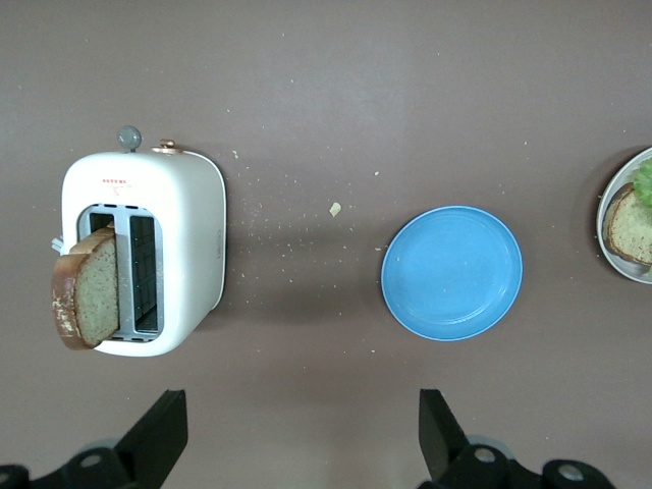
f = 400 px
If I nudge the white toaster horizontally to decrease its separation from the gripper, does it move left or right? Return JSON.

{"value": "right"}

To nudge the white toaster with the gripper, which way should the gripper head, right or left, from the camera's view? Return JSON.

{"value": "left"}

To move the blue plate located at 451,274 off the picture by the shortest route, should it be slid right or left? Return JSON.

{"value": "right"}

